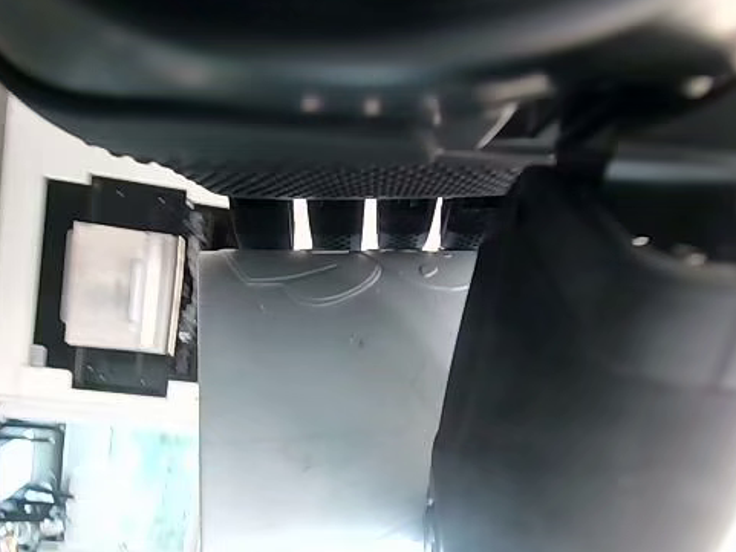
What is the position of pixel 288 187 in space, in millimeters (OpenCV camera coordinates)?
(-13, -14, 76)

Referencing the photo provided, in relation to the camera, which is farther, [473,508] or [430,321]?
[430,321]

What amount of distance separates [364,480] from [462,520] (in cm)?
2.2

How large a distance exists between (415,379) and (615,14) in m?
0.06

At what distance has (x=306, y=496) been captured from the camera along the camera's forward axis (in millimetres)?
76

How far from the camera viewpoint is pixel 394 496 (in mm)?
75

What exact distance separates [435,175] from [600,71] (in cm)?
2.5

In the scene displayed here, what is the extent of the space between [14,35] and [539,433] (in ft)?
0.22

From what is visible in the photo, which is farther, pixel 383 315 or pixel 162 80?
pixel 383 315

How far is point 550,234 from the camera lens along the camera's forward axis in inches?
1.92

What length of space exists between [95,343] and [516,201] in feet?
3.98

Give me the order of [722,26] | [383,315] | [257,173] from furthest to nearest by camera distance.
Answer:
[383,315] > [257,173] > [722,26]

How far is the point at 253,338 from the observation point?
8.0cm

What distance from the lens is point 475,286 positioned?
6.1cm

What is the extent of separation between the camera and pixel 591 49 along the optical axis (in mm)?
44

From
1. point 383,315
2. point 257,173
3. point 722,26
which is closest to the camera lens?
point 722,26

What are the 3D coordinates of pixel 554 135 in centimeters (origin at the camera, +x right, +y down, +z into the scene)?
(2.1, -1.5, 5.3)

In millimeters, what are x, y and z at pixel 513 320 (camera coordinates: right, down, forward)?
(17, 5, 53)

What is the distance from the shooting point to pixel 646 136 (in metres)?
0.05

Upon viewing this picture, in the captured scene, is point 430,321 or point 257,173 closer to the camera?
point 257,173

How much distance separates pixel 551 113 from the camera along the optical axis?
50 mm

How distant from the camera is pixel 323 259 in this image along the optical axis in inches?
3.72
